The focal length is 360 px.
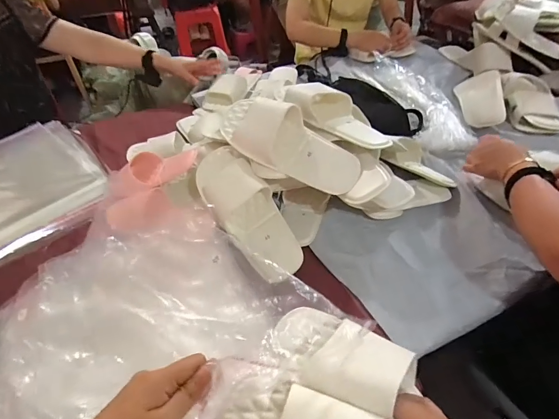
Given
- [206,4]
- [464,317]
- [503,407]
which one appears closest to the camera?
[464,317]

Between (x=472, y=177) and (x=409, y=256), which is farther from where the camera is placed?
(x=472, y=177)

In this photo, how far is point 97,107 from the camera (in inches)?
80.12

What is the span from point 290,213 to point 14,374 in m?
0.475

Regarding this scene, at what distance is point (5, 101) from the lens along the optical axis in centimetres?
96.2

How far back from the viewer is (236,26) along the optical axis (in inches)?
91.33

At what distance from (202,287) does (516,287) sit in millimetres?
481

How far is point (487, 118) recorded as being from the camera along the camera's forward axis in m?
0.832

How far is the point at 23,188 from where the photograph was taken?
761mm

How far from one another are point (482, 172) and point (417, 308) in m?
0.297

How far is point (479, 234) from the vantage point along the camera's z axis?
0.646 meters

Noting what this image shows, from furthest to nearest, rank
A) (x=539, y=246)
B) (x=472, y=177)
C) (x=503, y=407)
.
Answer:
(x=472, y=177) → (x=503, y=407) → (x=539, y=246)

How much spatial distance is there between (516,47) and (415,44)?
30.8 cm

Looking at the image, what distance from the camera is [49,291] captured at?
53.2 cm

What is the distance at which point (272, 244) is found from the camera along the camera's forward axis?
615 mm

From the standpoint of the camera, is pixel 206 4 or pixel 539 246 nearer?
pixel 539 246

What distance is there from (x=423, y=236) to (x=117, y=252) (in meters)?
0.517

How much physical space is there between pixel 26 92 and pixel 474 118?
1.186m

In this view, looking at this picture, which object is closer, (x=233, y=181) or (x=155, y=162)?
(x=233, y=181)

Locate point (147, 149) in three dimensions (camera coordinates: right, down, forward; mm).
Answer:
(-295, -133, 793)

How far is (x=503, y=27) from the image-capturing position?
0.957m

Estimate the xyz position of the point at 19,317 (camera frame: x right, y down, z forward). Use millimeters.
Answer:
(-370, 155, 507)

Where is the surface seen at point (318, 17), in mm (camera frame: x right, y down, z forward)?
(133, -660, 1220)
